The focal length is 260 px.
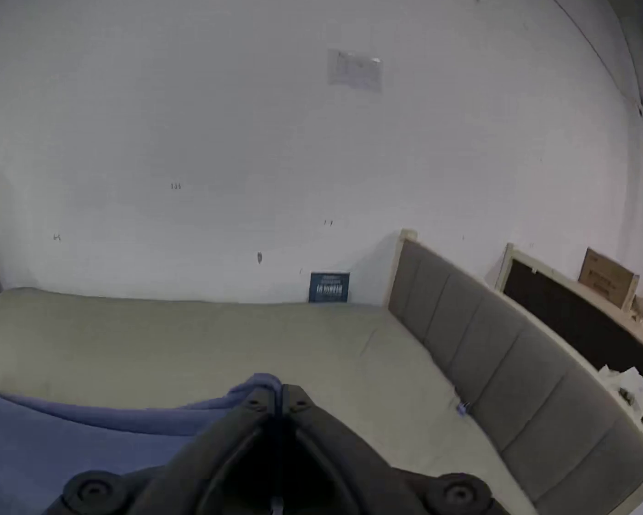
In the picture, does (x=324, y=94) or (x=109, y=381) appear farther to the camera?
(x=324, y=94)

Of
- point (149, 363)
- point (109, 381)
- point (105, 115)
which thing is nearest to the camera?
point (109, 381)

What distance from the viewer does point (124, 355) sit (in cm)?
59.6

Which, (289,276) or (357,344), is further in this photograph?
(289,276)

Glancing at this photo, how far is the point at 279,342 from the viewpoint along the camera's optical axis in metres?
0.817

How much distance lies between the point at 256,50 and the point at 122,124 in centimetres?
59.3

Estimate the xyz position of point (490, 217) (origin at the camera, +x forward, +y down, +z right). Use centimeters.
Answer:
(130.3, -23.4, 97.4)

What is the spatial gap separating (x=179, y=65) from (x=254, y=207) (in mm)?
656

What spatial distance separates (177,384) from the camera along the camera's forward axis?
0.558 m

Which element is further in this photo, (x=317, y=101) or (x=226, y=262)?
(x=226, y=262)

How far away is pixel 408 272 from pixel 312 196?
0.490m

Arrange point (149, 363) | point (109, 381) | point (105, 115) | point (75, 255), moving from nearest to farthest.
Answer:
point (109, 381) < point (149, 363) < point (105, 115) < point (75, 255)

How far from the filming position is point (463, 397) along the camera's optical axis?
0.596 m

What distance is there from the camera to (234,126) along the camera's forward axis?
2.823 ft

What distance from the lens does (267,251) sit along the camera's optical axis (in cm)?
105.4

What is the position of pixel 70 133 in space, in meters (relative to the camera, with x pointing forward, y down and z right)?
(0.651, -0.551, -1.005)

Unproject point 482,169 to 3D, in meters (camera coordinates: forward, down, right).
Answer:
(1.184, -0.467, 0.859)

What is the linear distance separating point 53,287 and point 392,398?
1542 mm

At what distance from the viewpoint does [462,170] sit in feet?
3.797

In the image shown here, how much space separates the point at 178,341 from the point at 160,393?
0.230 m

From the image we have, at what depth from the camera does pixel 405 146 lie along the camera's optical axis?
41.27 inches

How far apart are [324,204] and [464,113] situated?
864 millimetres

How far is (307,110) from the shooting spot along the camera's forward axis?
35.74 inches
